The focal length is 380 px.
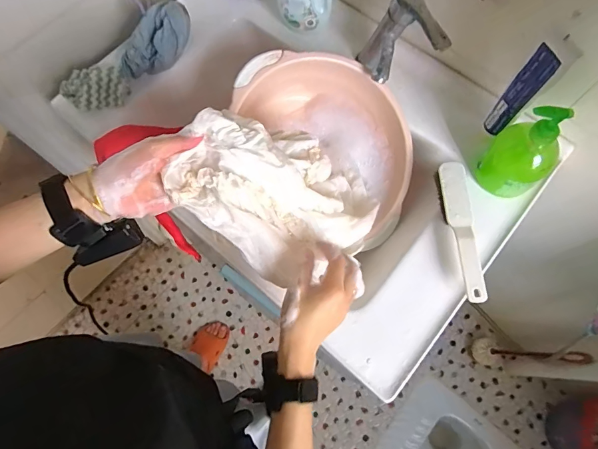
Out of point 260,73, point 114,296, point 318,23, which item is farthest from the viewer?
point 114,296

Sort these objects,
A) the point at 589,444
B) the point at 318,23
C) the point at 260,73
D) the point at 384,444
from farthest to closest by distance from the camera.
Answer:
the point at 384,444
the point at 589,444
the point at 318,23
the point at 260,73

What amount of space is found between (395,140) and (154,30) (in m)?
0.441

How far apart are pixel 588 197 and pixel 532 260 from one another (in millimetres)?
235

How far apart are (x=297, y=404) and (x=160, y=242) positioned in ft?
3.665

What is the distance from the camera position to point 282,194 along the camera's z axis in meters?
0.451

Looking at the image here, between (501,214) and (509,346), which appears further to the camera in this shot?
(509,346)

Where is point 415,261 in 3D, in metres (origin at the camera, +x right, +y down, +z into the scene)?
(0.169, 0.053, 0.553)

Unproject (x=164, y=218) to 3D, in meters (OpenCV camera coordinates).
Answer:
(-0.265, -0.011, 0.756)

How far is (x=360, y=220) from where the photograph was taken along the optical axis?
1.865 feet

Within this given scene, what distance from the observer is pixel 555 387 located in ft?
3.937

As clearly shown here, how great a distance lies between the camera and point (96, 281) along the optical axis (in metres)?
1.333

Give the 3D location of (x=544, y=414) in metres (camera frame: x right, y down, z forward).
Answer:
(0.762, 0.590, 1.190)

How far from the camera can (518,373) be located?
3.923 ft

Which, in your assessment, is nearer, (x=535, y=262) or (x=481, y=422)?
(x=535, y=262)

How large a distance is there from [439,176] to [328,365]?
86.7 centimetres

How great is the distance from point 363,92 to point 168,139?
0.390 m

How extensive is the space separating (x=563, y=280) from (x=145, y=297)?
1.222m

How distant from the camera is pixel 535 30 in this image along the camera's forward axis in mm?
488

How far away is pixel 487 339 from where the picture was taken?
1248 millimetres

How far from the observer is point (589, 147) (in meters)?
0.574

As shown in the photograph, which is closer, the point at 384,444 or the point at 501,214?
the point at 501,214

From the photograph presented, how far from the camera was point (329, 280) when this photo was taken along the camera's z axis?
416mm
